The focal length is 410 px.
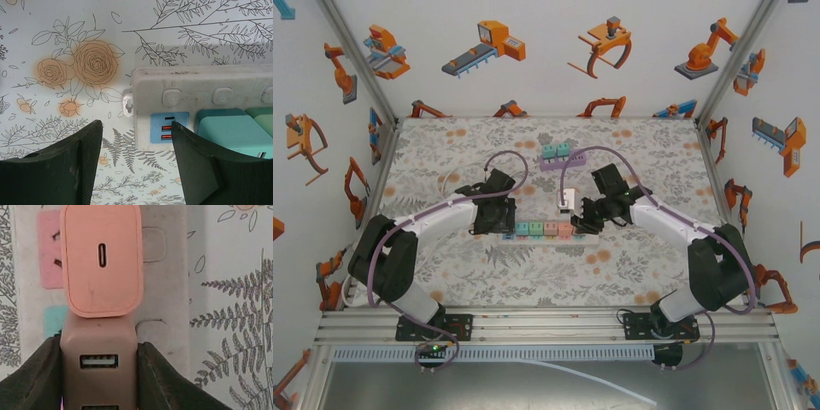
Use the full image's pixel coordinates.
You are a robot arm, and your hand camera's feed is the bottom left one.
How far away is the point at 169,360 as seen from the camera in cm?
19.3

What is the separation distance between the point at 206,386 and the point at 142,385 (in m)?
0.13

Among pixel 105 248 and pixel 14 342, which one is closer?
pixel 105 248

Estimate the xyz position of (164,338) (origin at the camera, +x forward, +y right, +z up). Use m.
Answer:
(0.191, 0.013, -0.014)

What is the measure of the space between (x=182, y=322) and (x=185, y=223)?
4.5 cm

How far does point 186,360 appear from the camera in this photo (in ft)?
0.64

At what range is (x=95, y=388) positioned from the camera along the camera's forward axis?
13.5cm

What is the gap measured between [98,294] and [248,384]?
13.3cm

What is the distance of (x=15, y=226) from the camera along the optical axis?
17.3 centimetres

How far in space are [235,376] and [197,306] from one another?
46 millimetres

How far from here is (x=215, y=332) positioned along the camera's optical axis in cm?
22.7

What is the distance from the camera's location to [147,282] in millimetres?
185

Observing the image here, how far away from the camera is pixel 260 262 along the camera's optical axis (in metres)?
0.22

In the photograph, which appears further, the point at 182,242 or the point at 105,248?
the point at 182,242

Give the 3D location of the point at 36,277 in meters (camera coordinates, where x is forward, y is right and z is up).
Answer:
(0.178, -0.044, 0.013)

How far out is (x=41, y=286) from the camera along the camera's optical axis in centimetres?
17.8

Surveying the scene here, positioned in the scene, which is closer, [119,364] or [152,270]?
[119,364]
